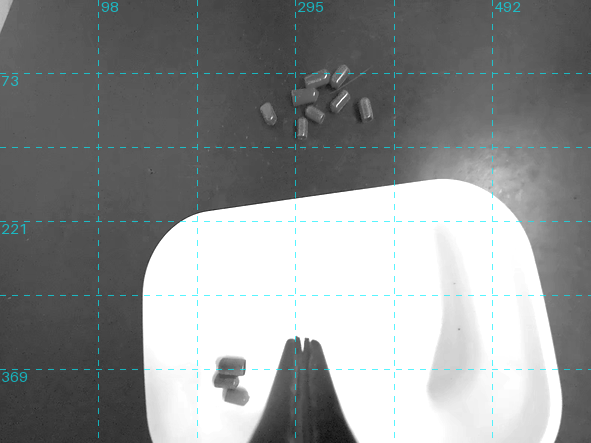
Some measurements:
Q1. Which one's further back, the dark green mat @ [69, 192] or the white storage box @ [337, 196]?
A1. The dark green mat.

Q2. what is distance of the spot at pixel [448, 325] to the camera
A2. 199 millimetres.

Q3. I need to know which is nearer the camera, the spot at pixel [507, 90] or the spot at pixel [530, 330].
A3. The spot at pixel [530, 330].

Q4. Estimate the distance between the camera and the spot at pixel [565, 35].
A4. 206 millimetres.

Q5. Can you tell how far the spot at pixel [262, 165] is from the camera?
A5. 232 millimetres.

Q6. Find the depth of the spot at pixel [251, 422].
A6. 211 millimetres.

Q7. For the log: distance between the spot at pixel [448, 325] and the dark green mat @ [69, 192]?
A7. 368 millimetres.

